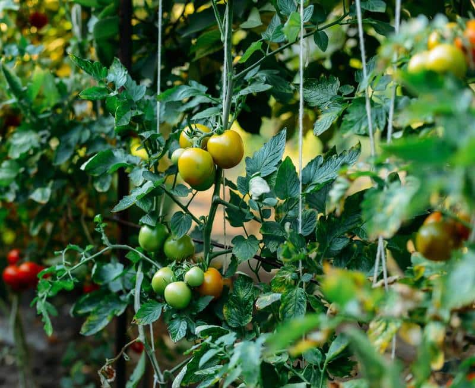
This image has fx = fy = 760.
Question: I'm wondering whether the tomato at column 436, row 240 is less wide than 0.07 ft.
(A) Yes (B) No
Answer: B

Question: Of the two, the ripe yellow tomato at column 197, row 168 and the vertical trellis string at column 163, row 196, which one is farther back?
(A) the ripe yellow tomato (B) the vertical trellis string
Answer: B

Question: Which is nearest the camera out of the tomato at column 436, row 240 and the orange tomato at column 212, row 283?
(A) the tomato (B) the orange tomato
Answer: A

